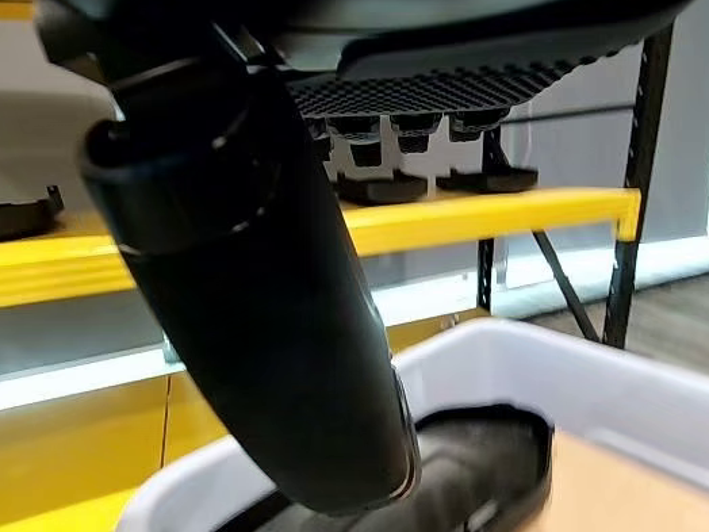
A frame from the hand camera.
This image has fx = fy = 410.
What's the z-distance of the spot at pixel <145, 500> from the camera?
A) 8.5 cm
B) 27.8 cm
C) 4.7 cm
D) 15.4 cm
B) 27.8 cm
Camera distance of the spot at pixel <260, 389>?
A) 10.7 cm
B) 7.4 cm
B) 7.4 cm
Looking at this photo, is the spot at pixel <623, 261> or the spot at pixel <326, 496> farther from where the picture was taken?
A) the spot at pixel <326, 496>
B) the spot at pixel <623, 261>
B) the spot at pixel <623, 261>
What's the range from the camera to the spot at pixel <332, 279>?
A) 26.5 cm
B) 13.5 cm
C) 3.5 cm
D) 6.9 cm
D) 6.9 cm
